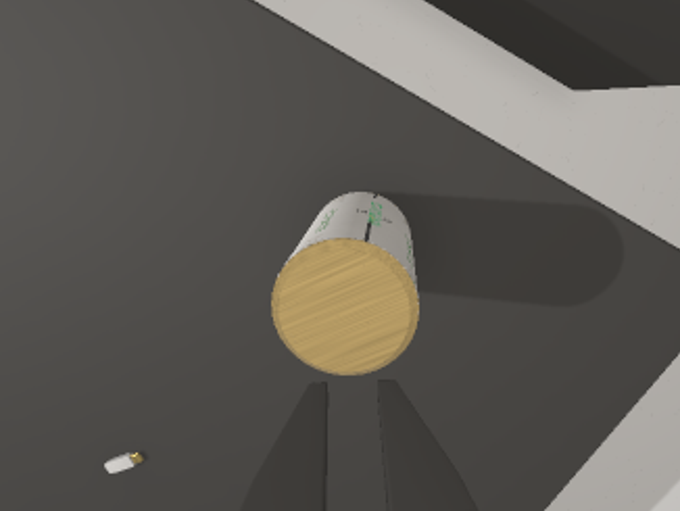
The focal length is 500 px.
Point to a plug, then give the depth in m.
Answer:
(124, 461), 0.403 m

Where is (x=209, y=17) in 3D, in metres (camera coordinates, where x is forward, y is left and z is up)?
(0.302, 0.078, 0.143)

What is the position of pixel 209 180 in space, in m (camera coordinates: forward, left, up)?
(0.333, 0.086, 0.050)

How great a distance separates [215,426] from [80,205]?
0.191 m

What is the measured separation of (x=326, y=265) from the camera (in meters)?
0.212

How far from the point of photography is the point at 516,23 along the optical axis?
0.662 m

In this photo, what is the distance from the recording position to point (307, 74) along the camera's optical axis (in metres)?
0.306

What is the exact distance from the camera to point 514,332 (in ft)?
1.121

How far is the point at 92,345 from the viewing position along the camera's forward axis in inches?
14.96

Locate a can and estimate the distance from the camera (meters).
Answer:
(349, 288), 0.214 meters

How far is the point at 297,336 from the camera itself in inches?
8.79

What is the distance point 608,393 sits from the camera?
1.141 ft

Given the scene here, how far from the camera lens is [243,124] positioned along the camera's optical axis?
31.9 cm
